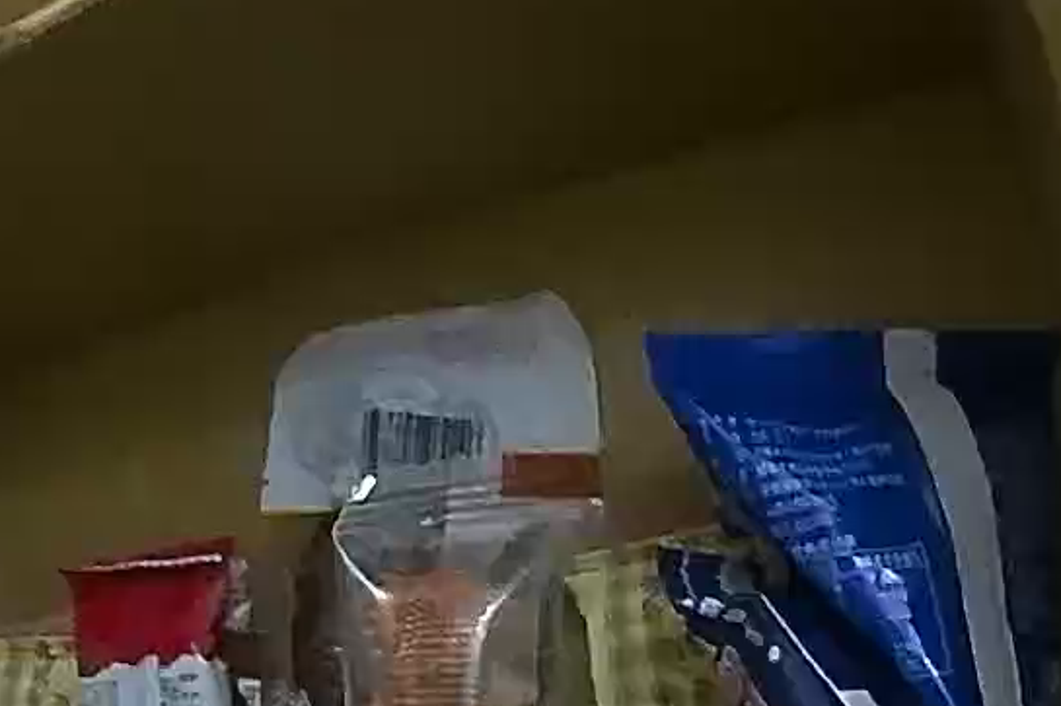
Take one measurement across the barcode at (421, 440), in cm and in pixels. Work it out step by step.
True size ≈ 2.5 cm
Edge pixels: (361, 440), (483, 440)
Apparent size = 483 - 361 = 122 px
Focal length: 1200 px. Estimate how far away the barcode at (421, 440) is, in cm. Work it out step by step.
Distance = focal length × true size / apparent size = 1200 × 2.5 / 122 = 24.6 cm
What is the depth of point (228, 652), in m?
0.233
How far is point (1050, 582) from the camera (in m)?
0.169
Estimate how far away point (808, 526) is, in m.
0.171
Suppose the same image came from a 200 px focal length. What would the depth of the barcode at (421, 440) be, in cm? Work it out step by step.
Distance = focal length × true size / apparent size = 200 × 2.5 / 122 = 4.1 cm
